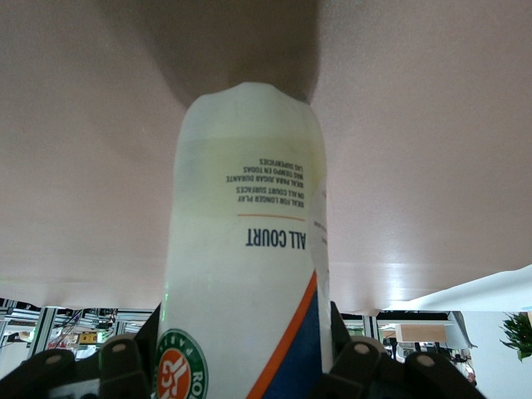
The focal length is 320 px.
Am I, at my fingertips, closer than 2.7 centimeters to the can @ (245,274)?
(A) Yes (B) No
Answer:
B
